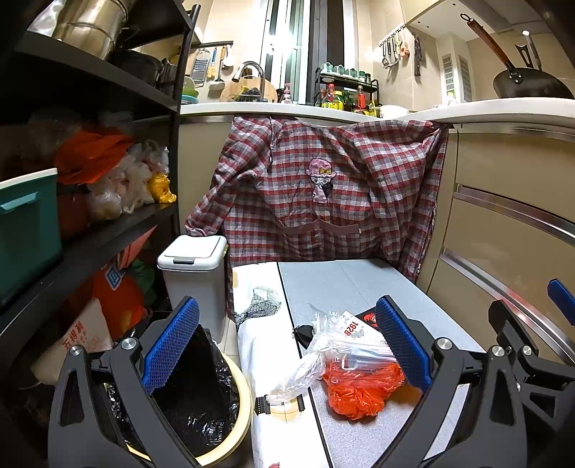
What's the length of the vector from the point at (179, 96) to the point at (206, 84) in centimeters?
66.4 centimetres
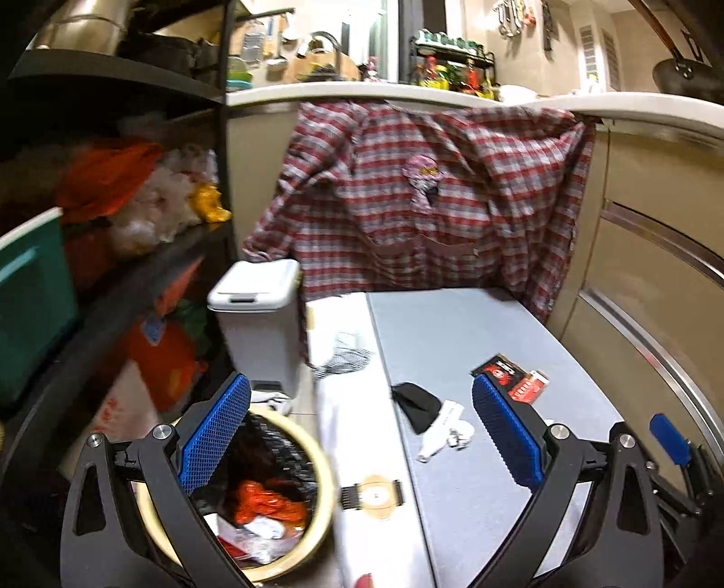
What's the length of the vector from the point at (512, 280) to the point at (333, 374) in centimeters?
47.2 centimetres
